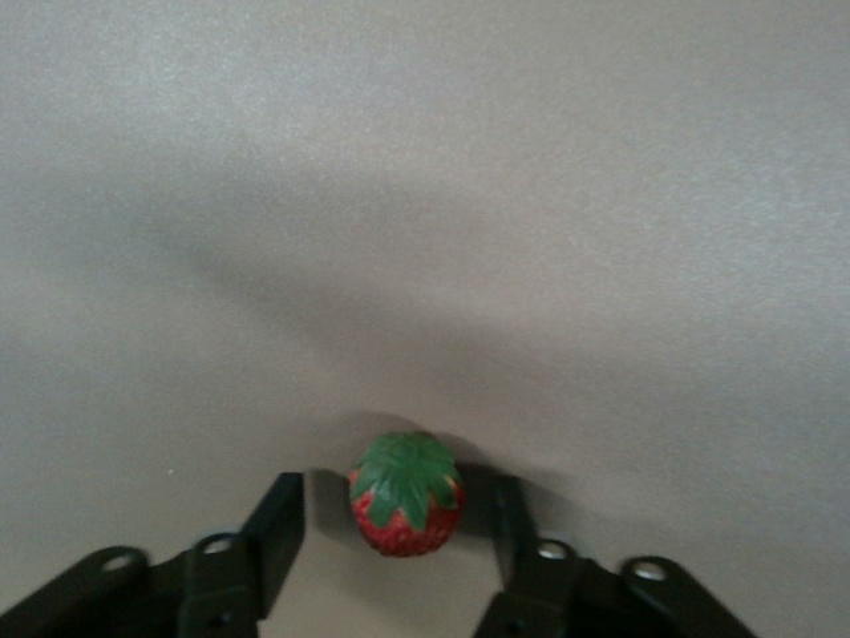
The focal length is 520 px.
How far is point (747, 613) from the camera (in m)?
0.145
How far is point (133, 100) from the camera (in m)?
0.145
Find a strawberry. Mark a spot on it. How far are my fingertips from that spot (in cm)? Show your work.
Where the fingertips would meet: pixel (396, 519), depth ≈ 16.4 cm
Strawberry: pixel (408, 497), depth ≈ 12.8 cm
Ahead = object depth − fingertip depth = 12.8 − 16.4 = -3.6 cm
Right of the fingertips ≈ 0.5 cm
Down from the fingertips ≈ -1.9 cm
Total distance = √(ahead² + right² + down²) = √((-3.6)² + 0.5² + (-1.9)²) = 4.1 cm
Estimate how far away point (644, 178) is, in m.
0.129
